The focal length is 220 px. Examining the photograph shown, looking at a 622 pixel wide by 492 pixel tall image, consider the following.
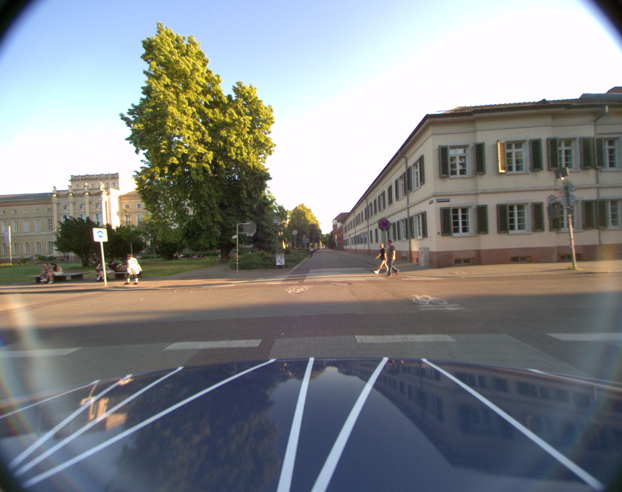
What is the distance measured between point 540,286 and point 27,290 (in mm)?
23229

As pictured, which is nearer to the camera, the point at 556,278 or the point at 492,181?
the point at 556,278

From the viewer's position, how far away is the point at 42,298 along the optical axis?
959 cm

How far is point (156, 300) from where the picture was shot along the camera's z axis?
26.1 ft

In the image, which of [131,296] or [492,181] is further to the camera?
[492,181]

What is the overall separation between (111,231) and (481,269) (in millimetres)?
32066

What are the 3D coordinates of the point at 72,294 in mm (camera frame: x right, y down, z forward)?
(-11704, 2233, 10644)

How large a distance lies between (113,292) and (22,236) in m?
88.1

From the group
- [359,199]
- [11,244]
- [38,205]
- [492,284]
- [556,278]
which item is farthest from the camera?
[38,205]

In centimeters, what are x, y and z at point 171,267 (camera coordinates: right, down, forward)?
(-1299, 175, 2014)

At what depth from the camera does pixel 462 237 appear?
12.3m

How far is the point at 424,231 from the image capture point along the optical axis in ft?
44.3

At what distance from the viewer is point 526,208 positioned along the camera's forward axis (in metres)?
12.2

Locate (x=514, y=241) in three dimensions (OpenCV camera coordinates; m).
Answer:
(11.19, -0.37, 12.07)

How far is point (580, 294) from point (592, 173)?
11.6m

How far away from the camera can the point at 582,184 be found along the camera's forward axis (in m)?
12.1

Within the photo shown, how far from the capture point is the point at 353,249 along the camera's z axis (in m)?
46.0

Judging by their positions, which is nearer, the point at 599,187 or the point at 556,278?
the point at 556,278

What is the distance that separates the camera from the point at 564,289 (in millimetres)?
6615

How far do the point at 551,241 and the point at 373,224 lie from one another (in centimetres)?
1639

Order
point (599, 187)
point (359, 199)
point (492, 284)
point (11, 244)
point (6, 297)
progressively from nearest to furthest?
point (492, 284), point (6, 297), point (599, 187), point (359, 199), point (11, 244)

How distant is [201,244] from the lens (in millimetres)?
21040

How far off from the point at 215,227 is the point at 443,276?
1885cm
